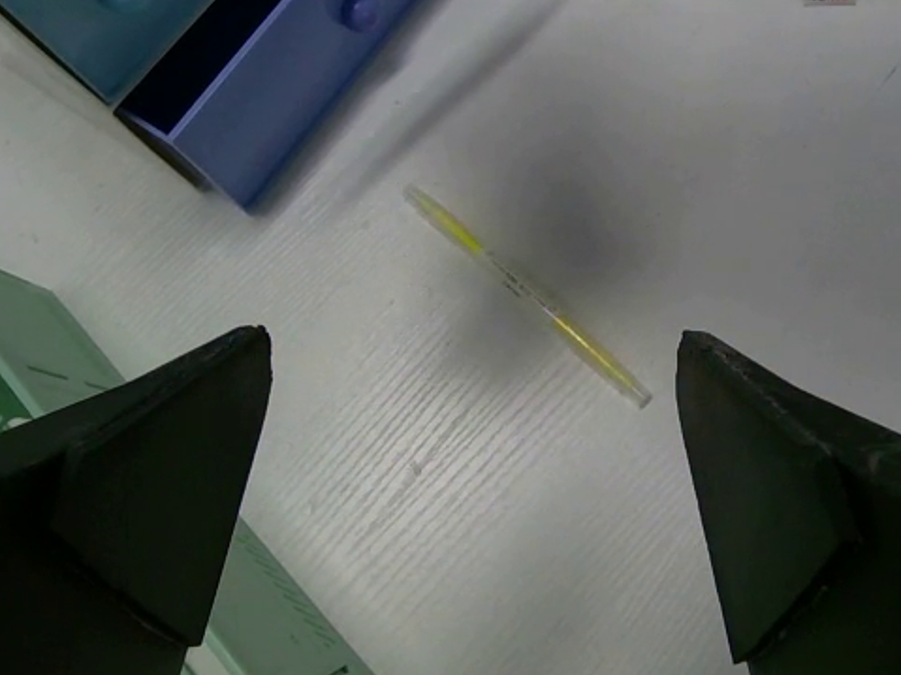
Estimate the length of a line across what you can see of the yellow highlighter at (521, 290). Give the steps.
Real span ≈ 15.6 cm
Edges: (406, 189), (648, 401)
Apparent span = √((648 − 406)² + (401 − 189)²) = 322 px
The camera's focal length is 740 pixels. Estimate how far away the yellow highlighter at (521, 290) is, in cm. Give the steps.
Distance from the camera = focal length × real span / apparent span = 740 × 15.6 / 322 = 35.9 cm
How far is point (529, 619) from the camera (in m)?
0.301
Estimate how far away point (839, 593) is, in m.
0.077
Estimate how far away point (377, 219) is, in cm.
37.0
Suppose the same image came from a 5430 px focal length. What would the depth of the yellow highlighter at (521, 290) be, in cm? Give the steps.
Distance from the camera = focal length × real span / apparent span = 5430 × 15.6 / 322 = 263.1 cm
